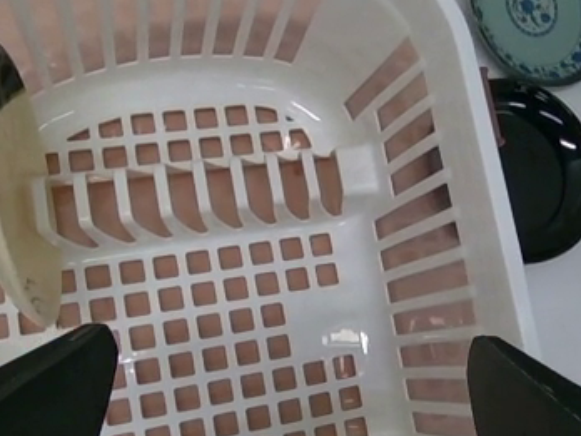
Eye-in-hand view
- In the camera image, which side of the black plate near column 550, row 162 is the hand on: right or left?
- Left.
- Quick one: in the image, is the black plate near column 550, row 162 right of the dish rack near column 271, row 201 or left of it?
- Right.
